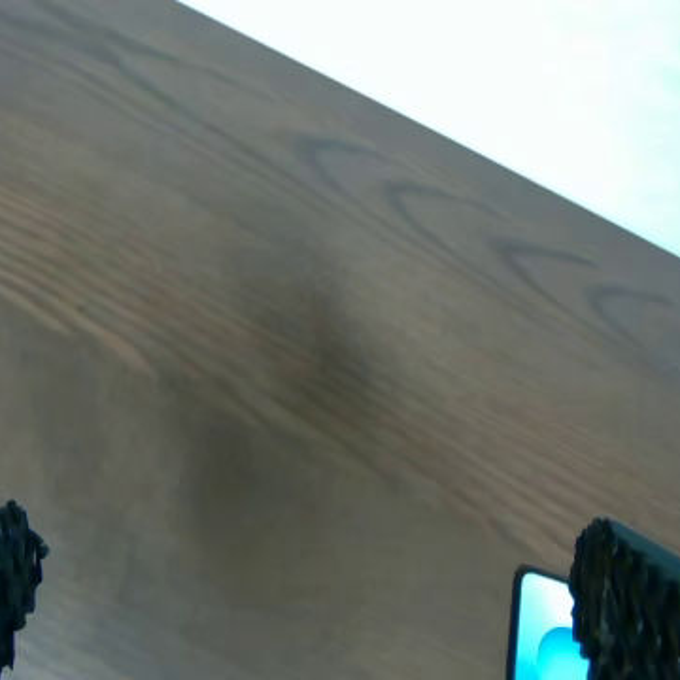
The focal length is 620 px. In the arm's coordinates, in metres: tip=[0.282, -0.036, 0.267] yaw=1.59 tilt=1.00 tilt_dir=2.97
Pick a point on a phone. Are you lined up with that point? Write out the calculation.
Phone: pixel (546, 652)
Going straight down, the gripper lands at: (150, 648)
Gap right in the picture: about 0.242 m
Gap up in the picture: about 0.001 m
Picture right, in the arm's axes = (cos(yaw), sin(yaw)) = (cos(1.59), sin(1.59)) = (-0.019, 1.000)
Picture up, in the arm's axes = (-sin(yaw), cos(yaw)) = (-1.000, -0.019)
Move = gap right * picture right + gap up * picture up = 0.242 * (-0.019, 1.000) + 0.001 * (-1.000, -0.019) = (-0.006, 0.242) m
Target = tip + move = (0.282, -0.036) + (-0.006, 0.242) = (0.276, 0.206) m
Distance to move = sqrt((-0.006)^2 + 0.242^2) = 0.242 m
Lined up (within 0.02 m)? 0.242 >= 0.02, so no
